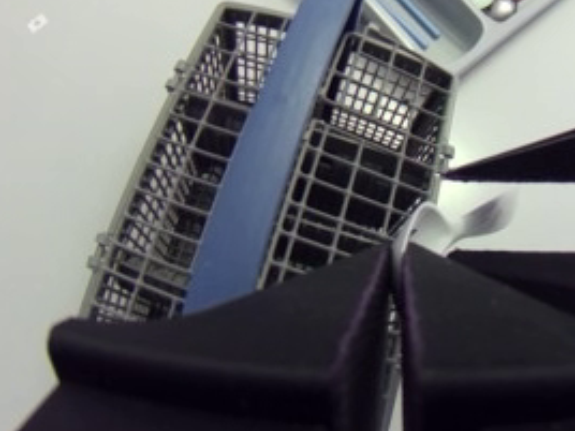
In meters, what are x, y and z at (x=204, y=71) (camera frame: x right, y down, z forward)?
(-0.048, -0.078, 0.261)

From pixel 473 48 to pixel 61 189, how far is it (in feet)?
1.174

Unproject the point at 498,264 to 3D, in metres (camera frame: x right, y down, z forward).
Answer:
(0.061, 0.016, 0.133)

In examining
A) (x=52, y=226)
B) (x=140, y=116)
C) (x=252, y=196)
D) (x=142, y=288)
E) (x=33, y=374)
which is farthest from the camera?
(x=140, y=116)

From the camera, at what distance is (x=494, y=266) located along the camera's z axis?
0.134m

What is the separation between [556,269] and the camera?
0.122 meters

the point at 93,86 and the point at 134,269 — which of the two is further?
the point at 93,86

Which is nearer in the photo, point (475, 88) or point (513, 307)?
point (513, 307)

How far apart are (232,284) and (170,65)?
311 millimetres

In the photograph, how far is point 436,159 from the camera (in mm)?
242

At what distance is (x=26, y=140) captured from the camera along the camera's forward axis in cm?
36.4

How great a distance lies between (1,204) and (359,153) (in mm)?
294

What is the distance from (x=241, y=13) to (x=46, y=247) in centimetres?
22.6

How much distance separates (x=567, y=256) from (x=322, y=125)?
14.2 centimetres

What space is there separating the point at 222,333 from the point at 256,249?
2.82 inches

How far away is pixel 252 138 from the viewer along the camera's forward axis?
0.134m

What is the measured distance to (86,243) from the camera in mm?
344

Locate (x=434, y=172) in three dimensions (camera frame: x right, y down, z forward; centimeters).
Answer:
(7.5, -2.1, 23.9)

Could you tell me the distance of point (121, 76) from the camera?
384 mm

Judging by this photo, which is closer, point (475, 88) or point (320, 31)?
point (320, 31)

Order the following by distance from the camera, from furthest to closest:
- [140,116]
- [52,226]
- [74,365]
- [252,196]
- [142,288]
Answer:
[140,116]
[52,226]
[142,288]
[252,196]
[74,365]

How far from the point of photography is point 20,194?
0.351 metres

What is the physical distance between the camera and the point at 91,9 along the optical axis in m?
0.402
